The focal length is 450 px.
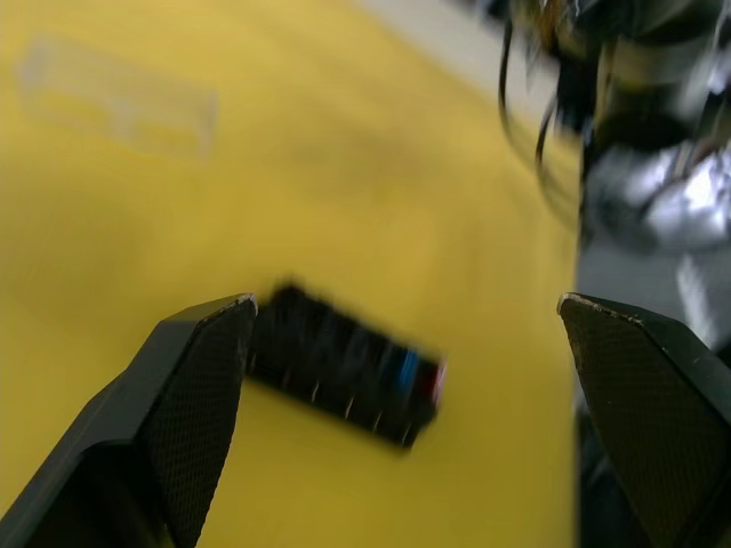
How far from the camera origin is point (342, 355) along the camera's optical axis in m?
0.188

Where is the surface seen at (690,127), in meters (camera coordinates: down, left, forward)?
(-0.101, -0.219, 0.300)

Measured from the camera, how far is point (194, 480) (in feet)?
0.227

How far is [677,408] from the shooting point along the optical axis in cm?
6.3

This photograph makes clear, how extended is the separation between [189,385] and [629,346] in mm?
72

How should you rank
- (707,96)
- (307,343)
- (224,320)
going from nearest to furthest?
(224,320), (307,343), (707,96)

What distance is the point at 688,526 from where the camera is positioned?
6.3 centimetres

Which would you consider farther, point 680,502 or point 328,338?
point 328,338

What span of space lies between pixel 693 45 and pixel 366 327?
260 millimetres

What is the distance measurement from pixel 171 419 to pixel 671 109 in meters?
0.348

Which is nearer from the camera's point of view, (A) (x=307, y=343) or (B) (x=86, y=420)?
(B) (x=86, y=420)

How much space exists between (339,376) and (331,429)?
0.098ft

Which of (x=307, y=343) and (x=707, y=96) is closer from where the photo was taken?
(x=307, y=343)

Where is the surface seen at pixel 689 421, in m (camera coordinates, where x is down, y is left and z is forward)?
(0.020, -0.045, 0.061)

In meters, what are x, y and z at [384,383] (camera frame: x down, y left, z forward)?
(0.045, -0.008, 0.191)

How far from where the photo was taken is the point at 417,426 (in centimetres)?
19.5

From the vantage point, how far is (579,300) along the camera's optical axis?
9.5 cm

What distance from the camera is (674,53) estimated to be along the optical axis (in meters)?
0.267

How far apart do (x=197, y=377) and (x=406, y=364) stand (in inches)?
5.43

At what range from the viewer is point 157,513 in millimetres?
61

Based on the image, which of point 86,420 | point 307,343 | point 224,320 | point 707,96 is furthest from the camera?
point 707,96

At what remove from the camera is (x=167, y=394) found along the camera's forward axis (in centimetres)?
6.1

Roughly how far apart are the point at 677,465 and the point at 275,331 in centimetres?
14.3
